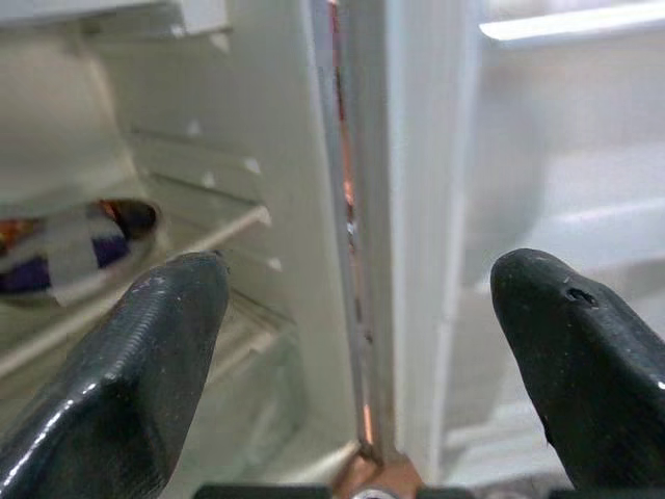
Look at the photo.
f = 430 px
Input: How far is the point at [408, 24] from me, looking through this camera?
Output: Maybe 276 mm.
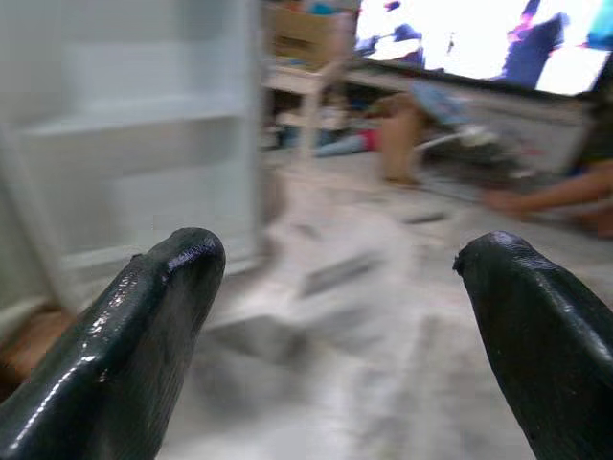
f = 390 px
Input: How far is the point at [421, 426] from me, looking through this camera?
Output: Maybe 869 mm.
